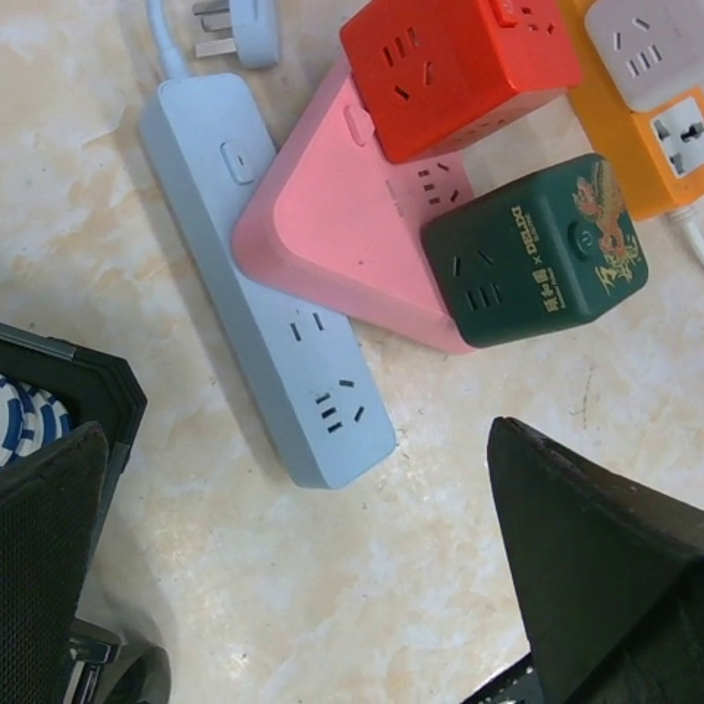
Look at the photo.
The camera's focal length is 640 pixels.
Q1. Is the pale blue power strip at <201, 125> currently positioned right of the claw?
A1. No.

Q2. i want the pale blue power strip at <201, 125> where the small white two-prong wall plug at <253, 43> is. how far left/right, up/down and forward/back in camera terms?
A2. 0.7 inches to the right; 1.6 inches up; 0.6 inches forward.

